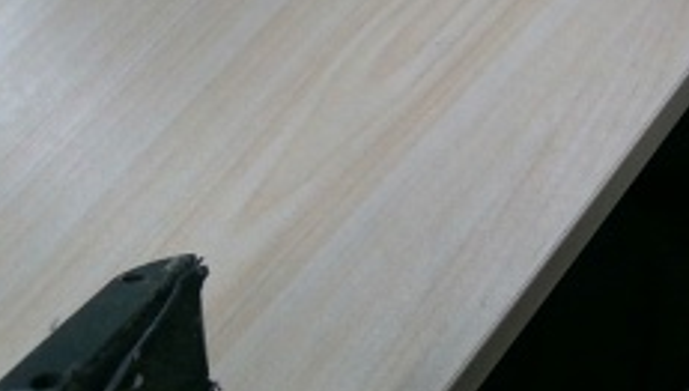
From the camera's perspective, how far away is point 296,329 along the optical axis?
5.54 inches

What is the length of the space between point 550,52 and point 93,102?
0.131m

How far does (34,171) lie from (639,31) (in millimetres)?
167

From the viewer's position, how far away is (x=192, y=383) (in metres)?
0.091

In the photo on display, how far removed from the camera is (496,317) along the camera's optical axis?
0.127 meters

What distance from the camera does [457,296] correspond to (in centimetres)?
13.2

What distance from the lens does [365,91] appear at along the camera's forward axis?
0.551ft

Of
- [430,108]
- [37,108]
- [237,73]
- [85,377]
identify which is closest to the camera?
[85,377]

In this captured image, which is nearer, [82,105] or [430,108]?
[430,108]

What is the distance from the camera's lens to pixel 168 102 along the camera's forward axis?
0.189 meters

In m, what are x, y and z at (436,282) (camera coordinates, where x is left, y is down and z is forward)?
(-0.020, 0.018, 0.135)

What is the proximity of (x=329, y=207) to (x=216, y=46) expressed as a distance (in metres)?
0.070

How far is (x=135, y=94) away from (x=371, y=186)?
83 millimetres

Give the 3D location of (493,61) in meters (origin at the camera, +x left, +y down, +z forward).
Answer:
(-0.037, -0.033, 0.159)

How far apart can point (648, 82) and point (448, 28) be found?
52 millimetres

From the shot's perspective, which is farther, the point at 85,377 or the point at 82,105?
the point at 82,105

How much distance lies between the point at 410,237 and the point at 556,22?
66mm

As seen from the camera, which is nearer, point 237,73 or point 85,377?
point 85,377

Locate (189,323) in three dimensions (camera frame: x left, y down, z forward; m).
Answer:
(0.021, 0.018, 0.090)

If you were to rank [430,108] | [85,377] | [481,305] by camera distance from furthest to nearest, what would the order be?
[430,108] → [481,305] → [85,377]

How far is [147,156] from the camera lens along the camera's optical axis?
0.181 m

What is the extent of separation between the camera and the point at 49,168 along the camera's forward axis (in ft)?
0.628

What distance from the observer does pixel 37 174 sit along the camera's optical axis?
192 millimetres
